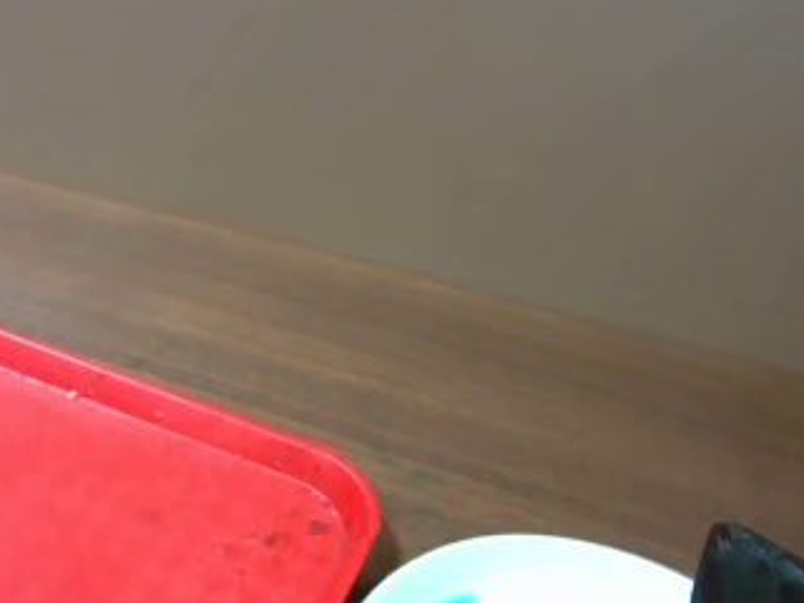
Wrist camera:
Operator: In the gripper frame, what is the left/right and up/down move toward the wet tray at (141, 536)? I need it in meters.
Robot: left by 0.072 and down by 0.184
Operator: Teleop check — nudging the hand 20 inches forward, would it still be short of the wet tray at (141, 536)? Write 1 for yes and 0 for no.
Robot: 0
